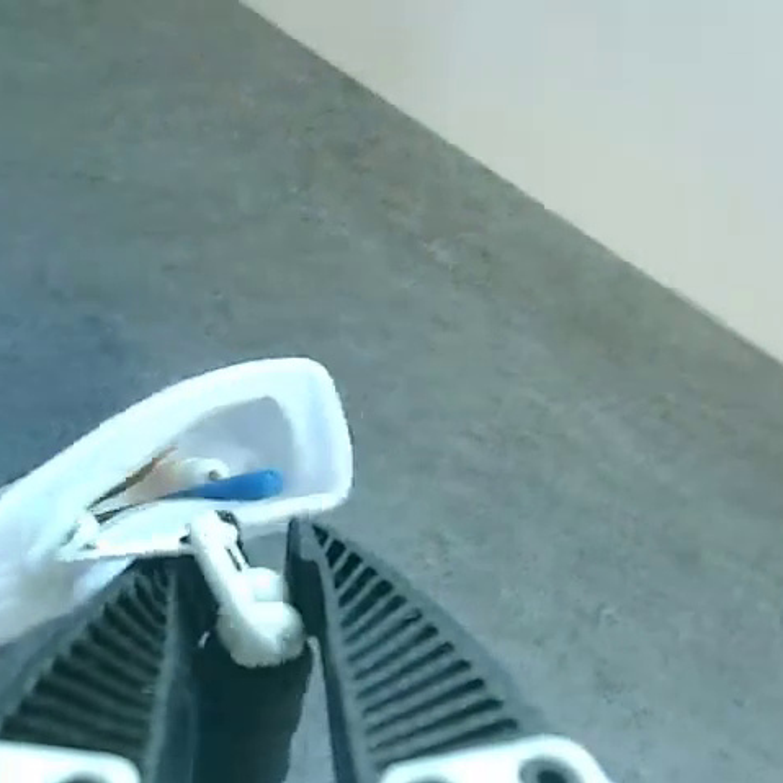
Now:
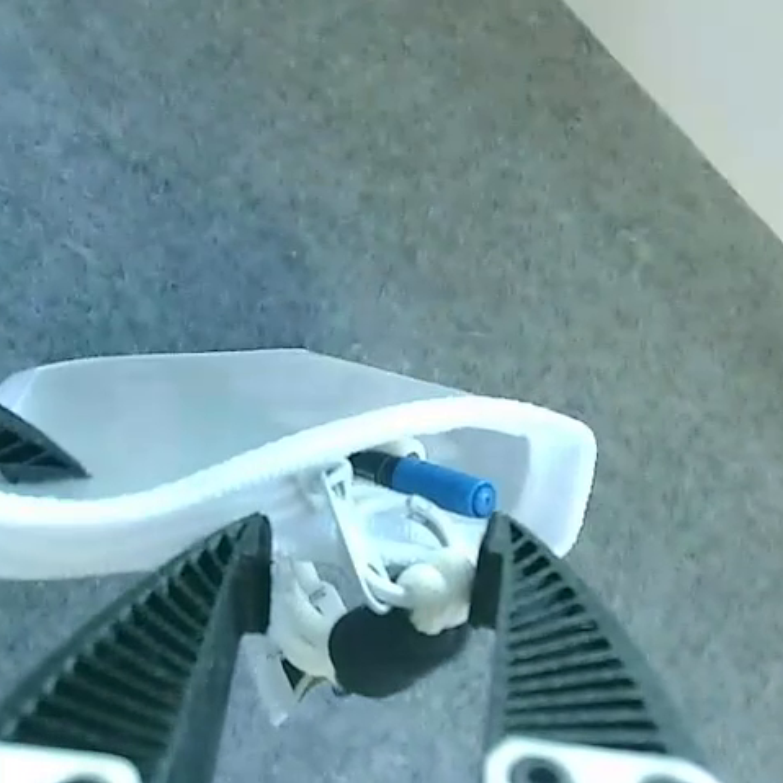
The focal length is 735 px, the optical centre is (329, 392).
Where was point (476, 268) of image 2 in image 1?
[294, 310]
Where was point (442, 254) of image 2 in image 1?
[257, 304]
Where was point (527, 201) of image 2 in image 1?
[329, 238]
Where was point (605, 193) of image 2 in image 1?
[401, 216]
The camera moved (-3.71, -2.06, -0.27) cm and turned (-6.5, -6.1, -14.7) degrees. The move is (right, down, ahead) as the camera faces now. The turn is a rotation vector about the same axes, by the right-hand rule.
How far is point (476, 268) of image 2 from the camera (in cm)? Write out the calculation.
Same point in image 1: (294, 310)
Lens distortion: small
With the camera's turn undone = (294, 310) rotated by (6.5, 6.1, 14.7) degrees = (405, 228)
Parallax in x = 405 - 476 = -71 px
Pixels from centre = 405 - 329 = 76 px
Depth = (focal length × move right - pixels from centre × move ahead) / parallax = (735 × (-3.71) - 76 × (-0.27)) / (-71) = (-2726.85 - (-20.52)) / (-71) = -2706.33 / (-71) = 38.1 cm
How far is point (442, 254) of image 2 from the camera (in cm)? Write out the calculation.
Same point in image 1: (257, 304)
Lens distortion: small
With the camera's turn undone = (257, 304) rotated by (6.5, 6.1, 14.7) degrees = (370, 213)
Parallax in x = 370 - 442 = -72 px
Pixels from centre = 370 - 329 = 41 px
Depth = (focal length × move right - pixels from centre × move ahead) / parallax = (735 × (-3.71) - 41 × (-0.27)) / (-72) = (-2726.85 - (-11.07)) / (-72) = -2715.78 / (-72) = 37.7 cm
